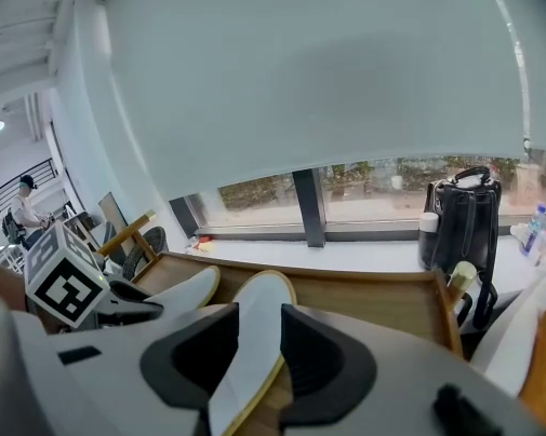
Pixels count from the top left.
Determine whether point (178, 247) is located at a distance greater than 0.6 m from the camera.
yes
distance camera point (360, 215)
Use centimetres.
74.7 cm
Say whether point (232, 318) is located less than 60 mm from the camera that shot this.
no
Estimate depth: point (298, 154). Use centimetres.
52.3 cm
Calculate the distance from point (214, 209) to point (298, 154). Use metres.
0.875 m
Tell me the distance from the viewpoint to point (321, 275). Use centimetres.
22.3 cm
